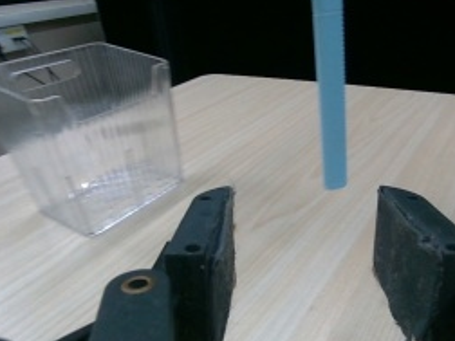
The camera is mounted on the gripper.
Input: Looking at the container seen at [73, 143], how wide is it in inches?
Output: 4.6
